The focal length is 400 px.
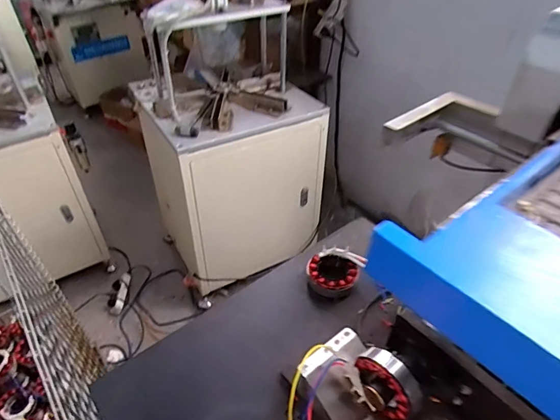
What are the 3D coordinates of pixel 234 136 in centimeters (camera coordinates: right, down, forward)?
(-14.4, -23.0, 123.4)

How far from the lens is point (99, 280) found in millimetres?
1674

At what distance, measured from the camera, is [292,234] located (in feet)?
5.133

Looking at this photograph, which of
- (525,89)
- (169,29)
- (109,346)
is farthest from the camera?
(109,346)

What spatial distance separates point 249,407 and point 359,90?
1542 millimetres

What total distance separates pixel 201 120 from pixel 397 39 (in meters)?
0.873

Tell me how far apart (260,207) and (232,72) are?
1.806 feet

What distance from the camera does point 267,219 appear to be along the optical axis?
1.504 metres

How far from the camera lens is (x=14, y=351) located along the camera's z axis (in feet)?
3.400

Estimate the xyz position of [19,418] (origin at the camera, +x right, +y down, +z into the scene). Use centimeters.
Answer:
(-63.5, 50.8, 92.8)

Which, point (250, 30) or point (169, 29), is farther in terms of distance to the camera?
point (250, 30)

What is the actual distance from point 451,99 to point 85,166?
54.58 inches

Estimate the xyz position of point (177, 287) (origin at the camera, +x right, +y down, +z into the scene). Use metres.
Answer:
(-0.443, 0.334, 1.684)

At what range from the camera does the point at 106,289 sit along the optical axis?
1668 millimetres

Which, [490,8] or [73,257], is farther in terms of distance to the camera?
[73,257]

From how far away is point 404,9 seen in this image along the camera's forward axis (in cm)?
152.5

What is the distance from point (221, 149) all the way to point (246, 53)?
630 mm

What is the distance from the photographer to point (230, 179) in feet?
4.377

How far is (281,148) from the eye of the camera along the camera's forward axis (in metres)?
1.358

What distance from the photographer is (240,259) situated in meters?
1.532

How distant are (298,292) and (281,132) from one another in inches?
29.17

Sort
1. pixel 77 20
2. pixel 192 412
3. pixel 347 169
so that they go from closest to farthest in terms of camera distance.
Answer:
1. pixel 192 412
2. pixel 347 169
3. pixel 77 20
